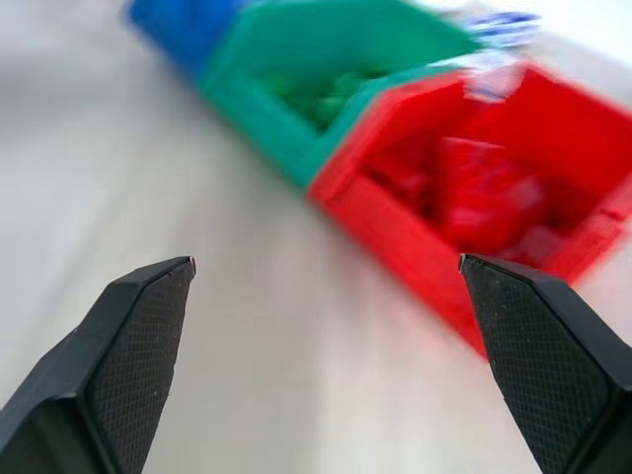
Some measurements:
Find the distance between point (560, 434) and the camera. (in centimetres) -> 6.4 centimetres.
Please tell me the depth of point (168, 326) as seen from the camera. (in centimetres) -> 8.4 centimetres.
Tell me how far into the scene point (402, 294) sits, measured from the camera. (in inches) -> 8.0 inches.
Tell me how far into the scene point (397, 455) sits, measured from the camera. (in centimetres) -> 15.1 centimetres.
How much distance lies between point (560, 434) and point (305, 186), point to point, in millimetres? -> 176 millimetres.
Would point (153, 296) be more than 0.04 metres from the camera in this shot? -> Yes.
